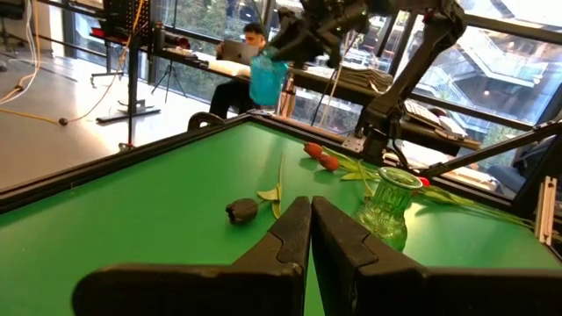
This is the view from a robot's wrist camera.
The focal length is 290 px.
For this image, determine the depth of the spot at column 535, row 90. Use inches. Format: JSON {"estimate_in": 115.0}
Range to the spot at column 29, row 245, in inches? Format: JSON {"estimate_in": 11.4}
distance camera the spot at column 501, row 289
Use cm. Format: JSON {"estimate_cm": 3.5}
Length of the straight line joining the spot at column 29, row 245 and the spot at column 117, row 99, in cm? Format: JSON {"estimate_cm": 375.5}
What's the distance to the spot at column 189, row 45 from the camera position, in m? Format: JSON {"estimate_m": 2.910}
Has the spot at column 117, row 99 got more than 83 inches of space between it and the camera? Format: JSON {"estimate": true}
